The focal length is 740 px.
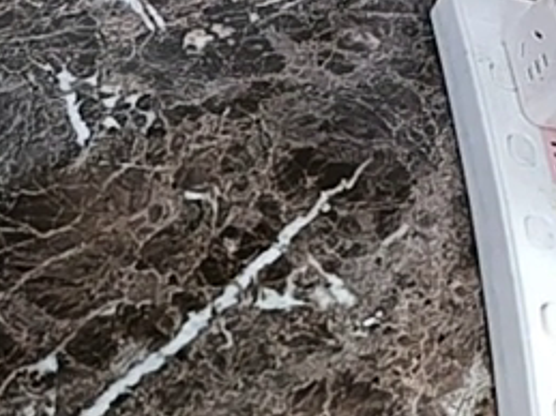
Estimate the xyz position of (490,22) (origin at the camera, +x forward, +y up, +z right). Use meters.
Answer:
(0.370, 0.098, 0.112)

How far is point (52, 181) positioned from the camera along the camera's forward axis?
0.29 meters

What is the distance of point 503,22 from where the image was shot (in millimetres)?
372

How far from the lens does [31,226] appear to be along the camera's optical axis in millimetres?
283

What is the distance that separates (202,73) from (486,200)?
0.14 metres

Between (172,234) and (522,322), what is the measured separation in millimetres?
153

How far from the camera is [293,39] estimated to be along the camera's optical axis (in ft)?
1.19

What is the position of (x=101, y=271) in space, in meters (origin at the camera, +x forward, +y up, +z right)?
(0.284, -0.025, -0.069)

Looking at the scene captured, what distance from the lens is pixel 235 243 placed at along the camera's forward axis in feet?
1.01

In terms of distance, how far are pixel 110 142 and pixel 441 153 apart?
0.529 ft

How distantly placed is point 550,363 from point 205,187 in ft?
0.55

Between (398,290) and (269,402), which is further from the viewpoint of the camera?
(398,290)

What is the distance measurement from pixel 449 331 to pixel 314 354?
0.221 ft

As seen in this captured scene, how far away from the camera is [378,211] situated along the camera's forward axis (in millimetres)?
336

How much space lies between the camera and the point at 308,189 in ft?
1.08

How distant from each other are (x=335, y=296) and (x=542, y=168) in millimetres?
121

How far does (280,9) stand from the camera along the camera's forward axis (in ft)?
1.21

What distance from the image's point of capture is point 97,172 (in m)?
0.30

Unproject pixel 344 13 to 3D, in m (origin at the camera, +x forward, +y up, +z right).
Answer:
(0.382, 0.103, 0.036)
